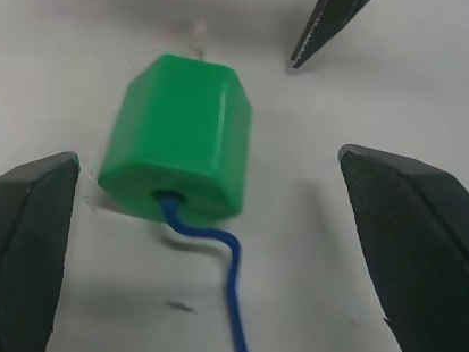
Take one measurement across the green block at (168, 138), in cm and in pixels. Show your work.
True size ≈ 3.1 cm
Opposite edges: (112, 127), (247, 155)
Size in the image = √((247 − 112)² + (155 − 127)²) = 138 px
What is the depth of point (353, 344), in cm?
8.8
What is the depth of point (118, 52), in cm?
12.4
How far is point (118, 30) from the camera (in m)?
0.129
